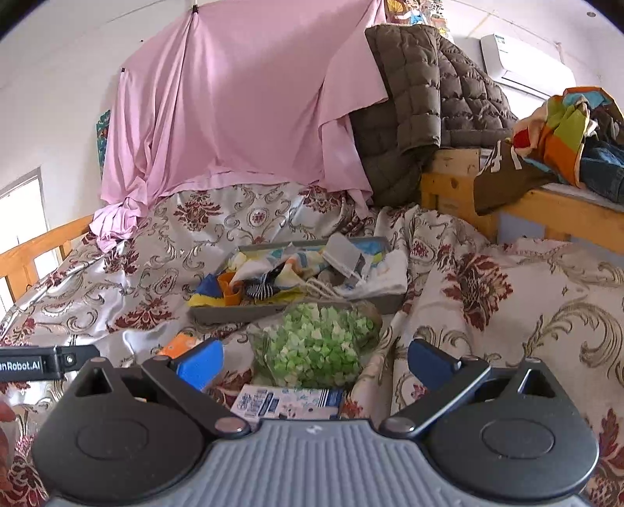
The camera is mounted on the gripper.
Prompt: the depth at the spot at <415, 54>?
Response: About 60.2 centimeters

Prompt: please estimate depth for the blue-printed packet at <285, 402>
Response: About 26.0 centimeters

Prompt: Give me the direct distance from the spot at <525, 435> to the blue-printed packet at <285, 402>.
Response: About 24.8 centimeters

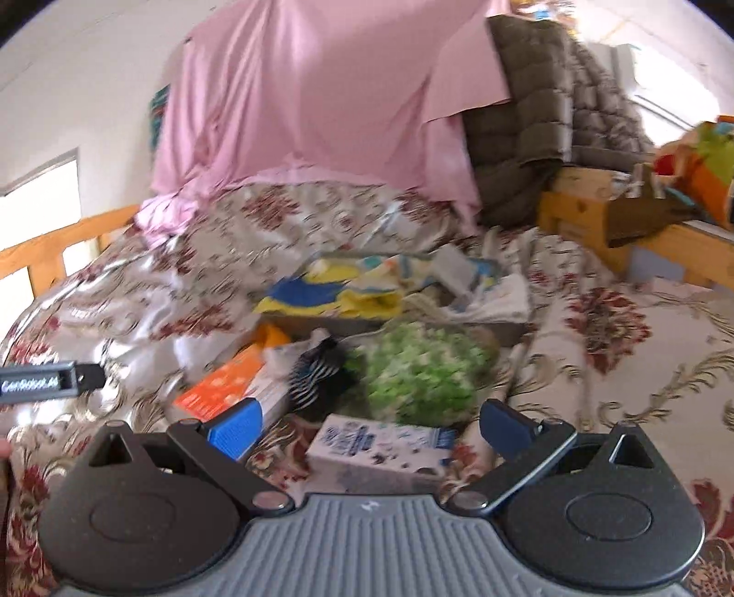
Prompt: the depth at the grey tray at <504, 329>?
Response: About 37.2 centimeters

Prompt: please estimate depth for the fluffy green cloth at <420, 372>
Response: About 30.0 centimeters

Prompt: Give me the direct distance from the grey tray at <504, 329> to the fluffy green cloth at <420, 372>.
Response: About 13.7 centimeters

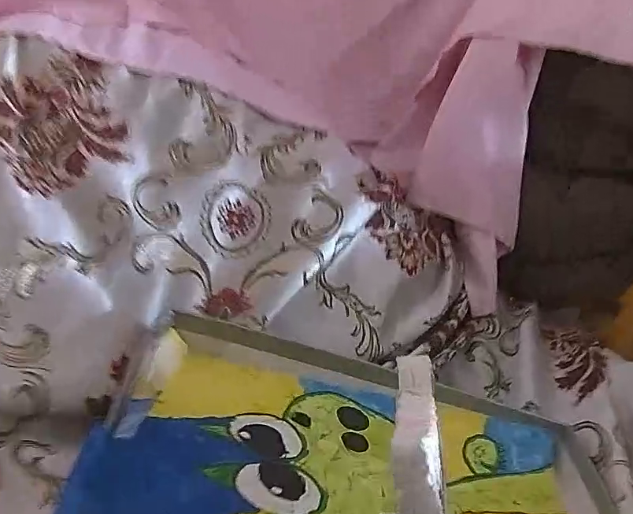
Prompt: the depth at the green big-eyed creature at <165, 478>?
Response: About 31.1 centimeters

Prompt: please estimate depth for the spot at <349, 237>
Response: About 51.4 centimeters

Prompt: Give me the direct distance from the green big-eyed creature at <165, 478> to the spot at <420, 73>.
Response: About 66.4 centimeters

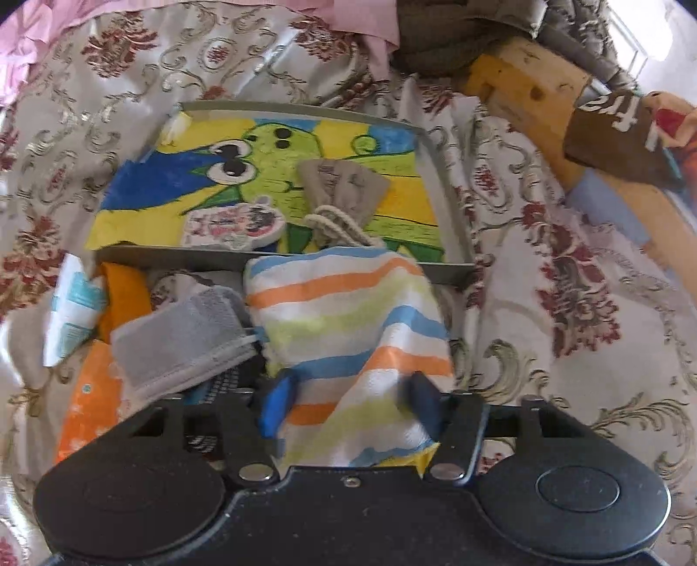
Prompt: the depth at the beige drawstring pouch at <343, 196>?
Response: About 27.3 centimeters

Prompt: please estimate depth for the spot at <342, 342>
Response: About 15.6 centimeters

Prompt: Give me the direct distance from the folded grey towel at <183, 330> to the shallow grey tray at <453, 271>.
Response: About 21.3 centimeters

